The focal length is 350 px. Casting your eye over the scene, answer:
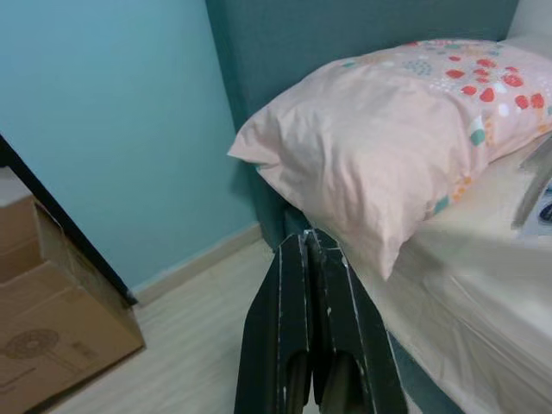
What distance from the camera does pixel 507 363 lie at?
1.502 feet

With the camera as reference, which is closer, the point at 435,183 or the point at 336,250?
the point at 336,250

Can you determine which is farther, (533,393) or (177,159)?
(177,159)

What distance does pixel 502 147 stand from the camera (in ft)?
1.942

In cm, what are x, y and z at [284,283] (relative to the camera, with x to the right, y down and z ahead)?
(0.1, 1.7, 8.0)

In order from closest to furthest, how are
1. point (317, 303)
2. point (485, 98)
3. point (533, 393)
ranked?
1. point (317, 303)
2. point (533, 393)
3. point (485, 98)

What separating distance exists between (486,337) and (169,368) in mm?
699

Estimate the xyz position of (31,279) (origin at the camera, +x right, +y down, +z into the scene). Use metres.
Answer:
(-0.408, 0.123, 0.585)

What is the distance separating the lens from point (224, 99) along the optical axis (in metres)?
0.757

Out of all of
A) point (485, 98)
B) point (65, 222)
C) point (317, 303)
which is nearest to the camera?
point (317, 303)

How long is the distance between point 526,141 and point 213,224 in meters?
0.717

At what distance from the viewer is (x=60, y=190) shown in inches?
27.31

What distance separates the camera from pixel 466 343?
1.671 ft

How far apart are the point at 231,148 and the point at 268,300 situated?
642mm

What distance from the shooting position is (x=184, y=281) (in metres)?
1.004

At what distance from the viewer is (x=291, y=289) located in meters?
0.078

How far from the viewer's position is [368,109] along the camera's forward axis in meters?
0.577

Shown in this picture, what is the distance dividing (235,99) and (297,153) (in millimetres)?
212

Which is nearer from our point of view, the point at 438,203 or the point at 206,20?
the point at 438,203

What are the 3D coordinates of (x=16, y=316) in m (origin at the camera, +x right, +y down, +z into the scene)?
(-0.450, 0.191, 0.610)

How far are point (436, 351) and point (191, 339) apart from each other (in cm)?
58.3

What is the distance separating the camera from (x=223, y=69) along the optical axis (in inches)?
27.45

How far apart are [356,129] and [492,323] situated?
1.059ft
